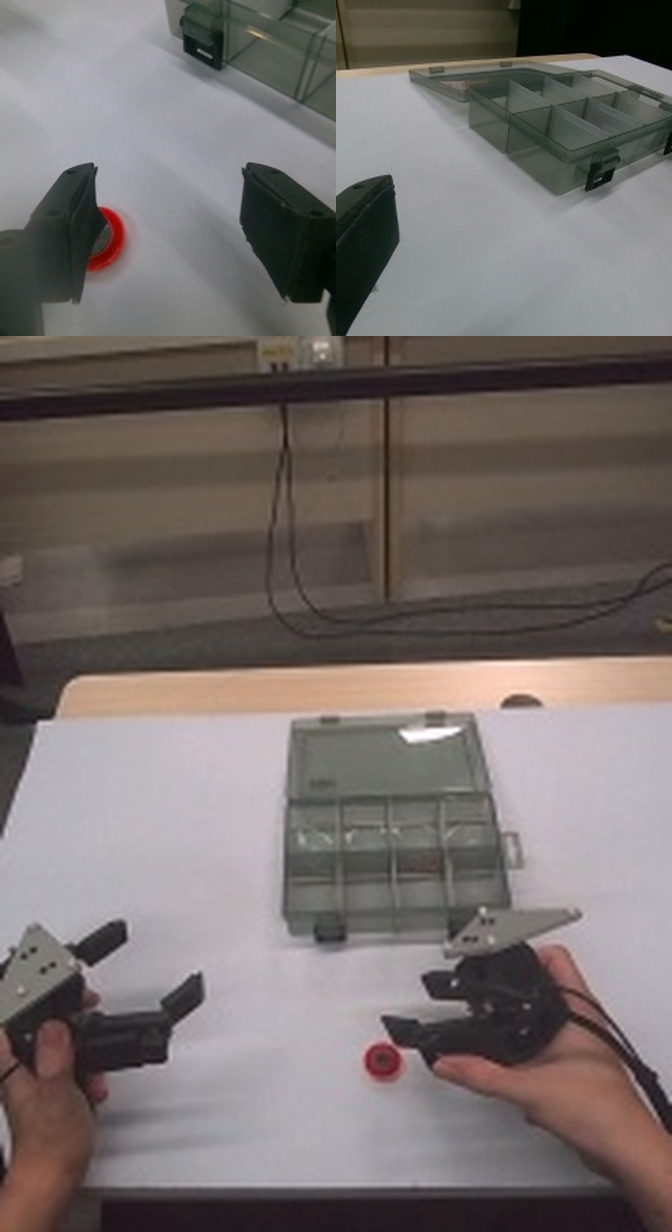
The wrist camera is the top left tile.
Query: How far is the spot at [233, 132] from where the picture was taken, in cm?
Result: about 15.9 centimetres
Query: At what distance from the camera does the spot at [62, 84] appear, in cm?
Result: about 19.6 centimetres
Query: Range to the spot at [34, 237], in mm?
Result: about 68 millimetres
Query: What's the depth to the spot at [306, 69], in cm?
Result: about 14.1 centimetres
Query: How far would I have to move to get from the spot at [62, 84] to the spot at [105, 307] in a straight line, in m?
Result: about 0.141 metres
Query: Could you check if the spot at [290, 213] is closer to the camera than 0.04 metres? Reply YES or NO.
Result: NO
